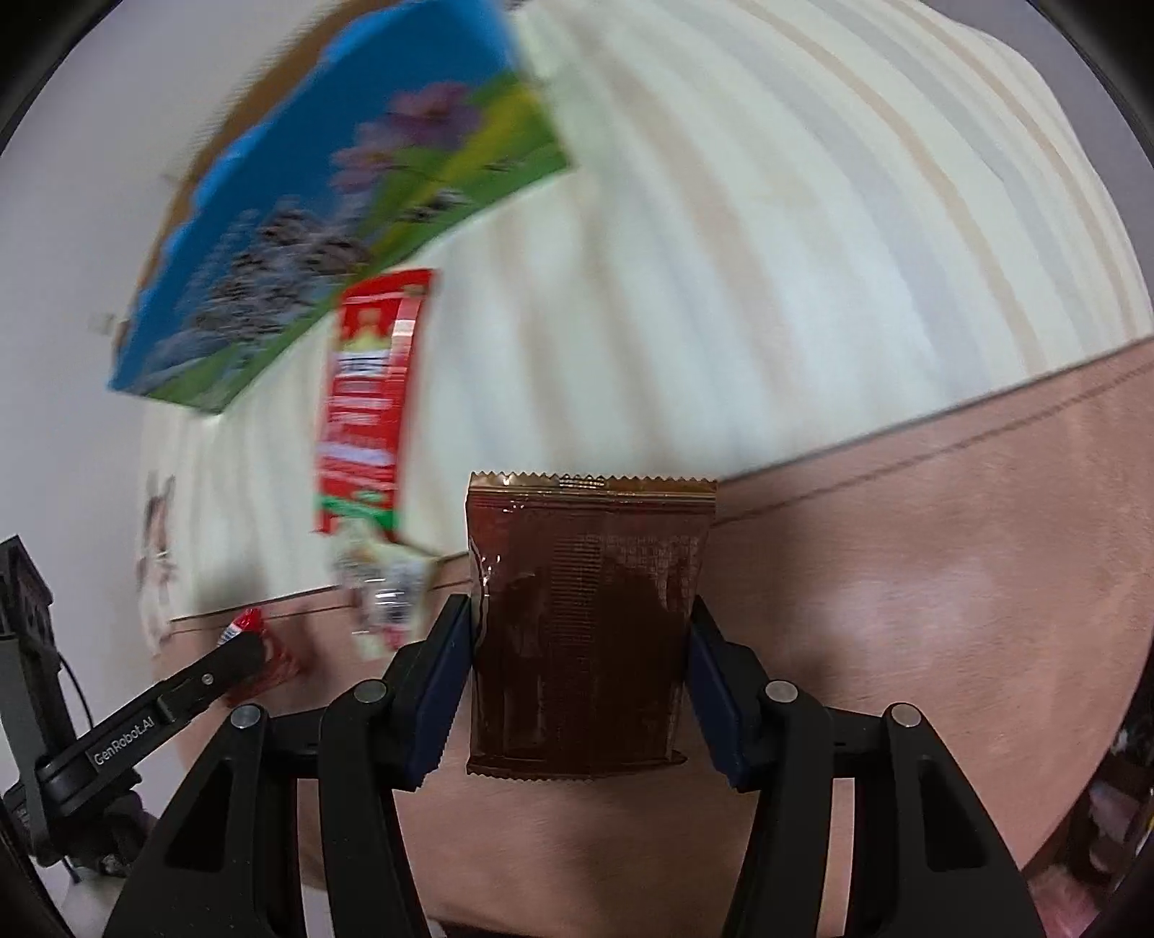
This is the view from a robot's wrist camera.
[request] Should the camera swing right or left to bring the pale packet near (x=383, y=585) toward the centre of the view?
A. right B. left
[reply] B
[request] Suppose the lens is sharp at the distance of the flat brown packet near (x=585, y=628). Is the pale packet near (x=383, y=585) blurry from being in front of the focus or behind the focus?
A. behind the focus B. in front of the focus
[reply] A
[request] Would a block dropped immediately to the image-left of the pale packet near (x=383, y=585) crowd the space between the pale packet near (x=383, y=585) and the flat brown packet near (x=585, y=628)?
A. no B. yes
[reply] A
